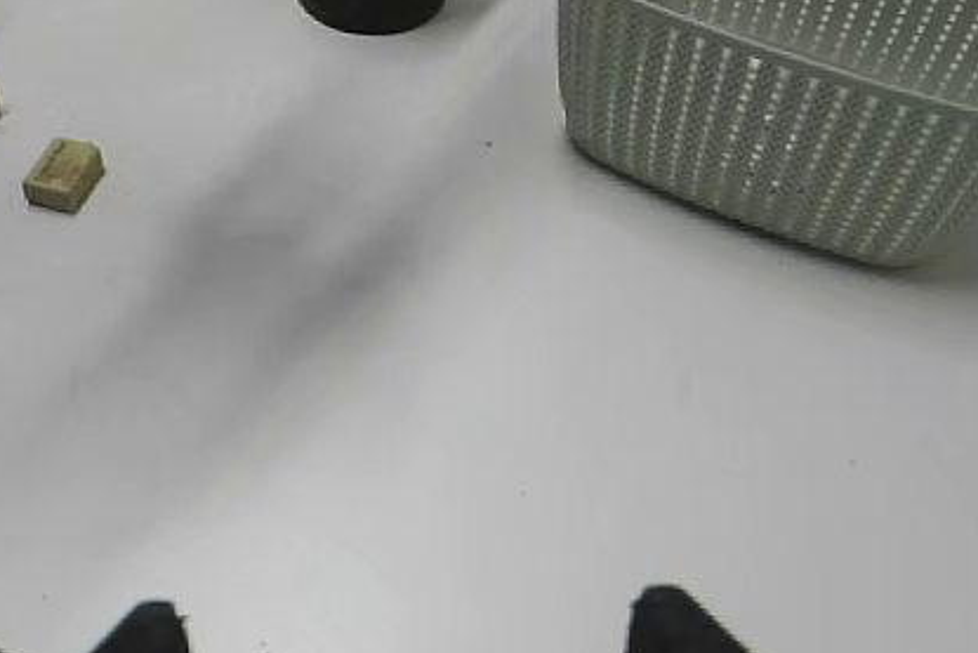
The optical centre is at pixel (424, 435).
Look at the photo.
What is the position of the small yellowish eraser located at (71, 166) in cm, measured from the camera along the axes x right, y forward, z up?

-14.7, 48.5, 11.3

